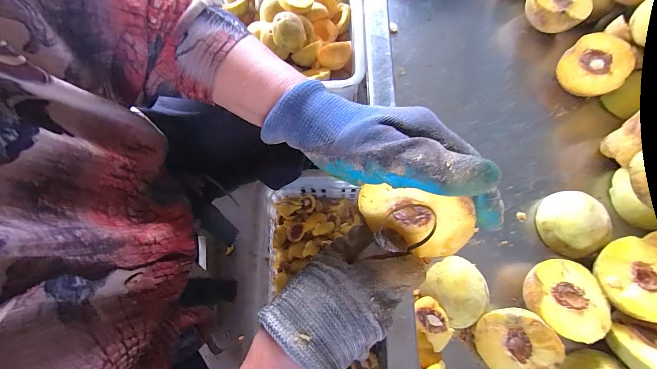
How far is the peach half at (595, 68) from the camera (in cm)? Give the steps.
Opposite edges: (556, 64), (635, 64)
Actual size: about 9.2 cm
Apparent size = 635 - 556 = 79 px
Focal length: about 310 px
Depth = focal length * actual size / apparent size = 310 * 9.2 / 79 = 36.1 cm
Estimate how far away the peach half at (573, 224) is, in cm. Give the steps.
Opposite edges: (534, 223), (612, 223)
Actual size: about 7.9 cm
Apparent size = 612 - 534 = 78 px
Depth = focal length * actual size / apparent size = 310 * 7.9 / 78 = 31.4 cm
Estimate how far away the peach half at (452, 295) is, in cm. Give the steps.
Opposite edges: (433, 264), (481, 316)
Actual size: about 6.8 cm
Apparent size = sqrt((481 - 433)^2 + (316 - 264)^2) = 71 px
Depth = focal length * actual size / apparent size = 310 * 6.8 / 71 = 29.7 cm
